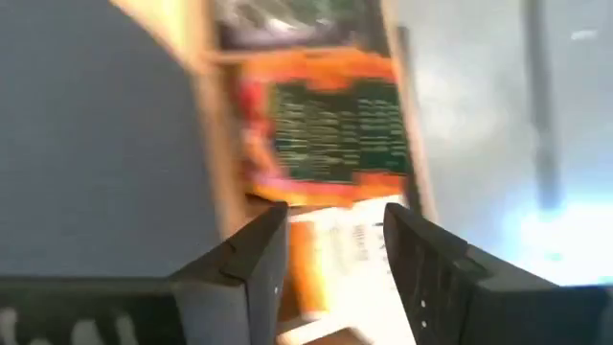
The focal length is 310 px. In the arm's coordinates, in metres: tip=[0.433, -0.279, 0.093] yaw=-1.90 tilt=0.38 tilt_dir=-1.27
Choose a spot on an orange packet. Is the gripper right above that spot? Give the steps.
Orange packet: pixel (326, 125)
Where the gripper would land: (308, 205)
Gap right in the image ≈ 0.008 m
Gap up in the image ≈ 0.035 m
Image right, in the arm's axes = (cos(yaw), sin(yaw)) = (cos(-1.90), sin(-1.90)) = (-0.323, -0.946)
Image up, in the arm's axes = (-sin(yaw), cos(yaw)) = (0.946, -0.323)
Move = gap right × image right + gap up × image up = 0.008 × (-0.323, -0.946) + 0.035 × (0.946, -0.323) = (0.031, -0.019) m
Target = tip + move = (0.433, -0.279) + (0.031, -0.019) = (0.464, -0.298) m
Distance to move = √(0.031² + (-0.019)²) = 0.036 m
Lined up (within 0.02 m)? 0.036 ≥ 0.02, so no
